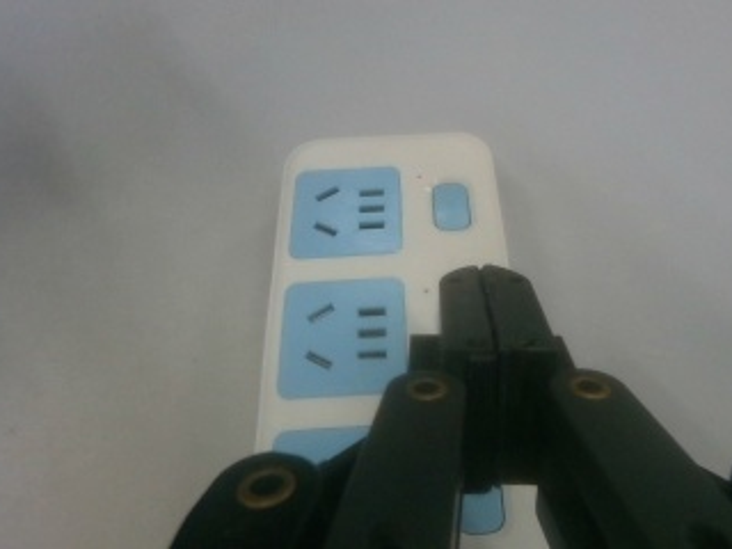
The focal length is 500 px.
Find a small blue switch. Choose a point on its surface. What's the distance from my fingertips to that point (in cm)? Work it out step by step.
Where the fingertips would meet: at (475, 303), depth ≈ 11.2 cm
Small blue switch: at (449, 207), depth ≈ 15.8 cm
Ahead = object depth - fingertip depth = 15.8 - 11.2 = 4.6 cm
Right of the fingertips ≈ -0.5 cm
Down from the fingertips ≈ -2.8 cm
Total distance = √(ahead² + right² + down²) = √(4.6² + (-0.5)² + (-2.8)²) = 5.4 cm
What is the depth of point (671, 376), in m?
0.162
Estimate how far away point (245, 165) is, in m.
0.203
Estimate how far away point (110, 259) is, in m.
0.182
